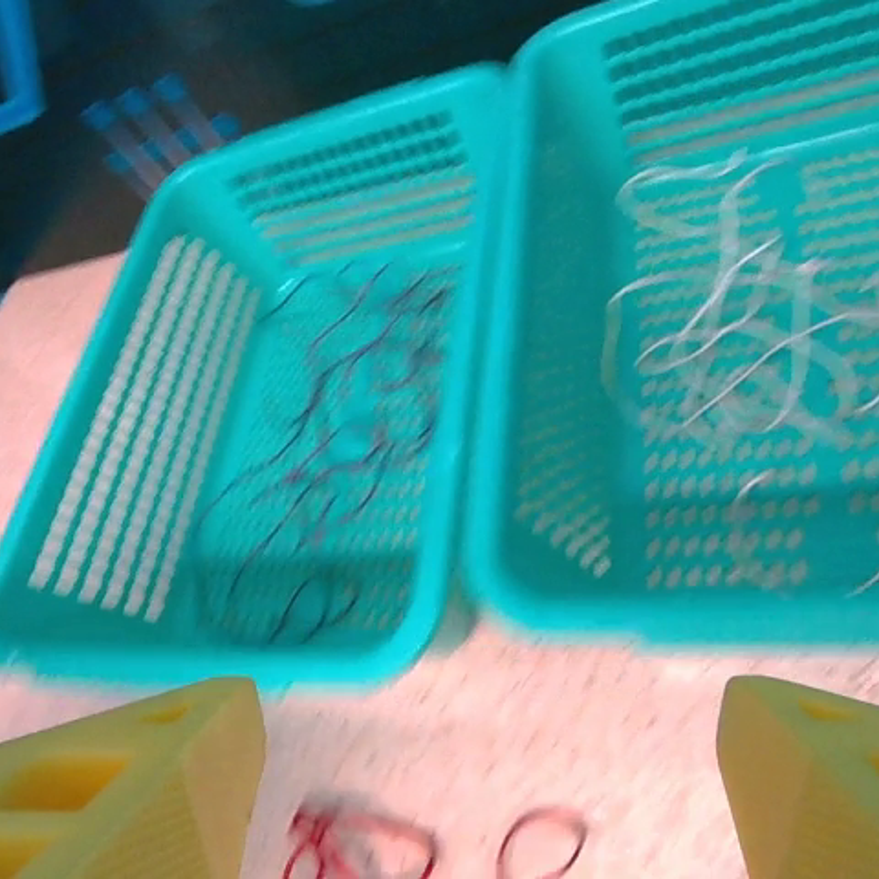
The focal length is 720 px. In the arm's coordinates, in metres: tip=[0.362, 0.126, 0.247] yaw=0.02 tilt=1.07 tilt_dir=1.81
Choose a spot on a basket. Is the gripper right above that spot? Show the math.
Basket: pixel (202, 531)
Spot straight below the gripper: (714, 836)
Error right in the image ≈ -0.285 m
Error up in the image ≈ 0.179 m
Image right, in the arm's axes = (cos(yaw), sin(yaw)) = (cos(0.02), sin(0.02)) = (1.000, 0.020)
Image up, in the arm's axes = (-sin(yaw), cos(yaw)) = (-0.020, 1.000)
Move = error right × image right + error up × image up = -0.285 × (1.000, 0.020) + 0.179 × (-0.020, 1.000) = (-0.289, 0.173) m
Goal = tip + move = (0.362, 0.126) + (-0.289, 0.173) = (0.073, 0.299) m
Length of the move = √((-0.289)² + 0.173²) = 0.337 m
Lined up (within 0.02 m)? 0.337 ≥ 0.02, so no
